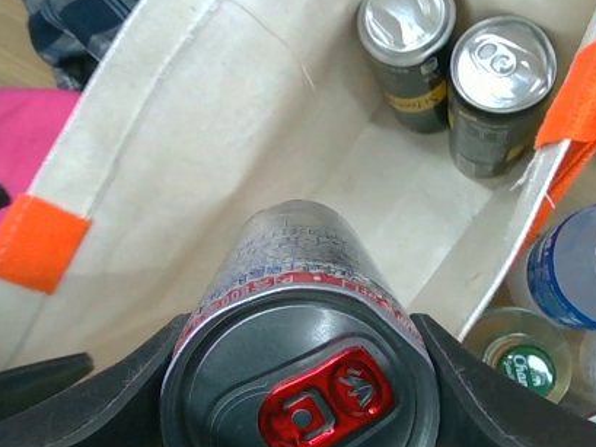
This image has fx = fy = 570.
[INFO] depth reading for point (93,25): 0.509 metres
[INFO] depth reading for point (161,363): 0.109 metres
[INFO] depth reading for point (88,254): 0.270 metres
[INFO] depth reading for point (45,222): 0.256 metres
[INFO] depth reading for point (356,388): 0.101 metres
